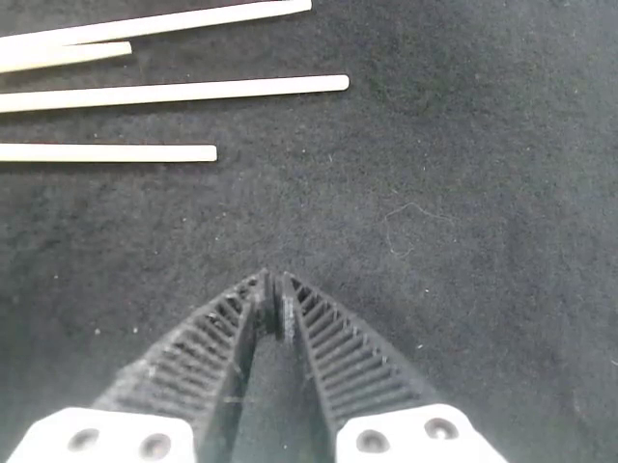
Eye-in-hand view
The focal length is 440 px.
> From this vantage point, how far off is the surface at (279, 105)?
a: 17.5cm
b: 38.1cm
a
> Please tell me whether the surface at (276, 403) or the surface at (519, 303) is farther from the camera.
a: the surface at (276, 403)
b: the surface at (519, 303)
b
> Looking at this photo, what's the depth of the surface at (435, 300)?
a: 10.0cm
b: 16.7cm
b
